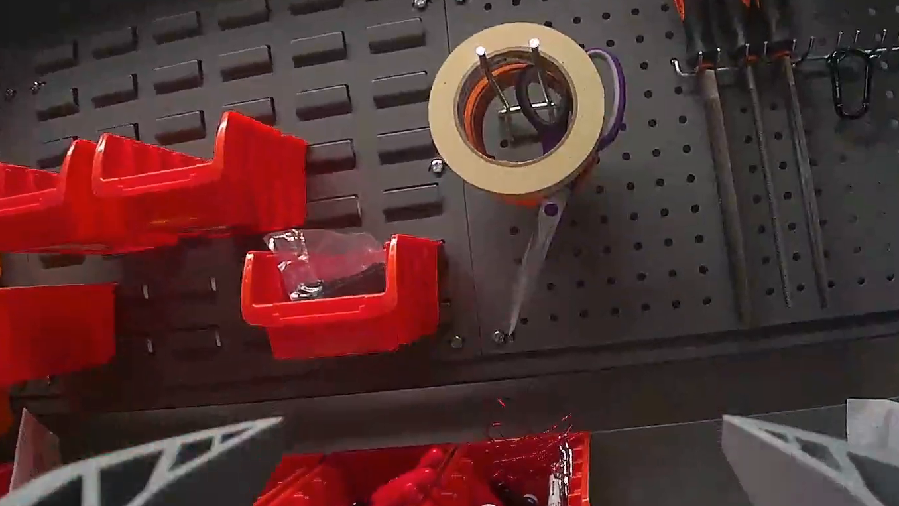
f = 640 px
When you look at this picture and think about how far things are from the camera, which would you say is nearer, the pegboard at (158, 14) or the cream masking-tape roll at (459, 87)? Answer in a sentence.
Comparing the pegboard at (158, 14) and the cream masking-tape roll at (459, 87), the smaller distance from the camera belongs to the cream masking-tape roll.
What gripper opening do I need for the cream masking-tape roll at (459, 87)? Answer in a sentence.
The estimated width of the cream masking-tape roll at (459, 87) is 11.6 cm.
